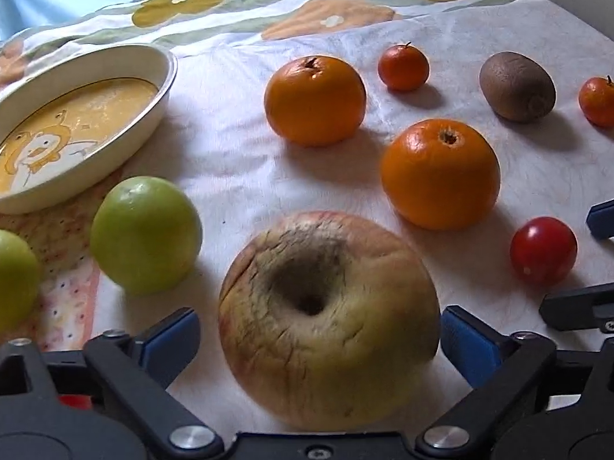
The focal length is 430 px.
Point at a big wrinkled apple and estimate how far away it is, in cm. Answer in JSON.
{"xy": [329, 317], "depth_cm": 11.5}
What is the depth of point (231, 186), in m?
0.240
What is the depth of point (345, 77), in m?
0.238
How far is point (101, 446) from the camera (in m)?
0.054
